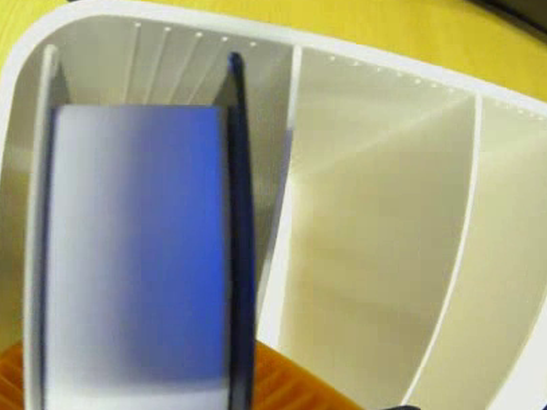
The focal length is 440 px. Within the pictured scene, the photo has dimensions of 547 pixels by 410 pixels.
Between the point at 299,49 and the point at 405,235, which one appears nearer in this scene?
the point at 299,49

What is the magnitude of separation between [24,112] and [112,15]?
0.136ft

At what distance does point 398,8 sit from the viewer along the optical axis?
0.390 metres

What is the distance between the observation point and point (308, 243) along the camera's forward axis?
285 mm

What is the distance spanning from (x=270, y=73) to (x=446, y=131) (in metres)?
0.085

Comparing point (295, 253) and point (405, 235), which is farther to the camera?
point (295, 253)

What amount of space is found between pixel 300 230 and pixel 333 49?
0.595 feet

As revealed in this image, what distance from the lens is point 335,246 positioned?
25.4 centimetres

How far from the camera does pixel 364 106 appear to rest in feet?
0.581

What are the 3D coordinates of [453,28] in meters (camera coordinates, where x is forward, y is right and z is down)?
(0.425, 0.220, -0.209)

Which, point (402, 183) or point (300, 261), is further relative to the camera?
point (300, 261)

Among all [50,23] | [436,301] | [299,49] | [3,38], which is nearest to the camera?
[50,23]

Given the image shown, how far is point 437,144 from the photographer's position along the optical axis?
17.9 cm

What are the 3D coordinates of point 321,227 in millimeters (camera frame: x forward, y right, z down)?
(271, 31, 16)

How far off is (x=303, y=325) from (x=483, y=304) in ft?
0.381

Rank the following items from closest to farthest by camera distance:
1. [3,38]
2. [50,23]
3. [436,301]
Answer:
[50,23] < [436,301] < [3,38]

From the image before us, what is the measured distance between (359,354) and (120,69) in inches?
7.42

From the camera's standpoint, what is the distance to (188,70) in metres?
0.143

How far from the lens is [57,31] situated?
0.099 meters

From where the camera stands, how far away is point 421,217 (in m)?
0.185

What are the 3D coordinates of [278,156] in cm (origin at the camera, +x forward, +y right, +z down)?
(13.8, 0.2, -1.7)

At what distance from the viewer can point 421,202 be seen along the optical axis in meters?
0.186

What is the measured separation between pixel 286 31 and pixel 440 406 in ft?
0.853
